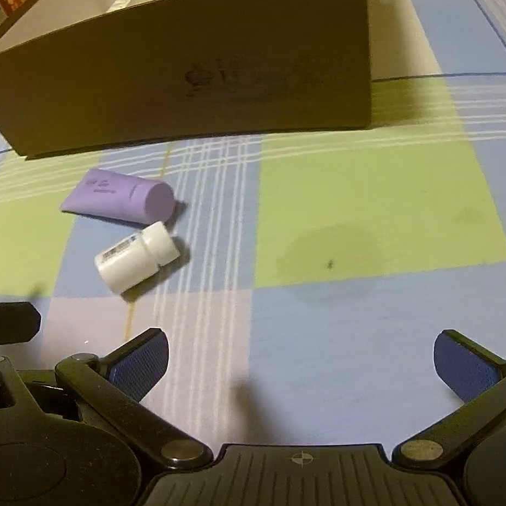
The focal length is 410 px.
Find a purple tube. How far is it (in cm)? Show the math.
Location: (104, 193)
Edge pixels: (115, 220), (123, 174)
Size in the image = √((123 - 115)² + (220 - 174)²) = 47 px
Real size ≈ 3.1 cm
Distance from the camera = focal length × real size / size in the image = 410 × 3.1 / 47 = 27.0 cm
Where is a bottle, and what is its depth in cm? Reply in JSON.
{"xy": [137, 257], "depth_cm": 22.3}
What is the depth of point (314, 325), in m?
0.21
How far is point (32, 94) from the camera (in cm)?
26.2
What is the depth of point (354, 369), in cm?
18.9
